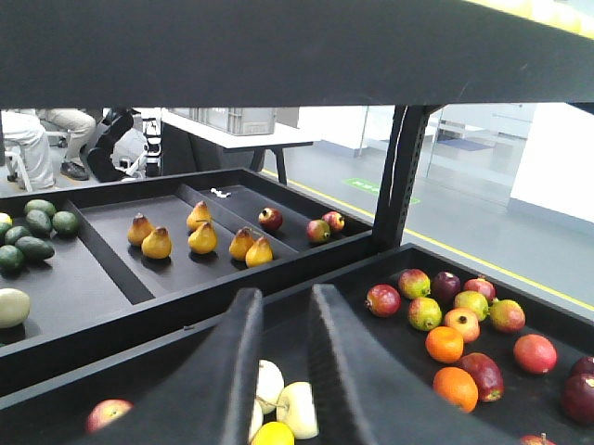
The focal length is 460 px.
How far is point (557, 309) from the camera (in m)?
1.037
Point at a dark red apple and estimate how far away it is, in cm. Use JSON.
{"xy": [382, 301], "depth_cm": 105.8}
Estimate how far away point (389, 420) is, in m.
0.066
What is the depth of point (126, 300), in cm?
102.2
